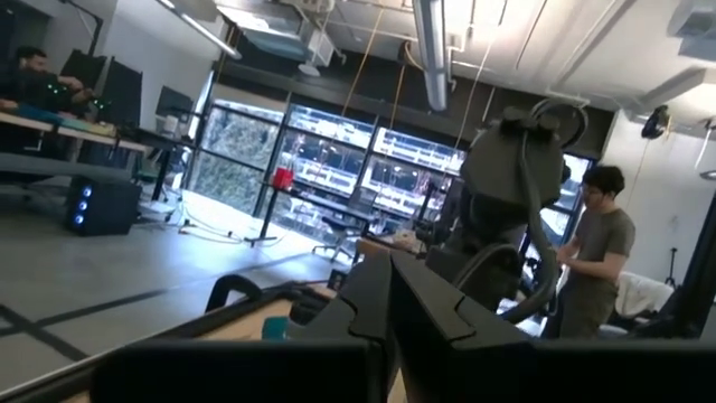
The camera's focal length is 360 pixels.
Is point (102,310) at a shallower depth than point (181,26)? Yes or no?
yes
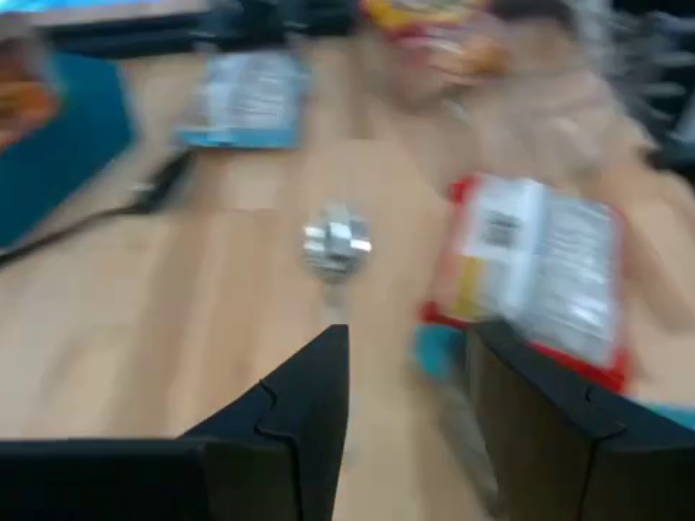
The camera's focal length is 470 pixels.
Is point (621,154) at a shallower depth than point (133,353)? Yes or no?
no
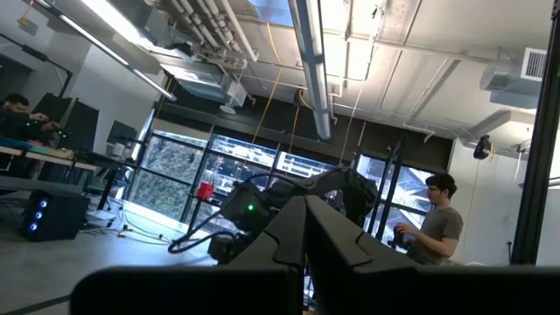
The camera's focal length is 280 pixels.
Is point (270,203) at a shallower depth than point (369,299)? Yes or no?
no
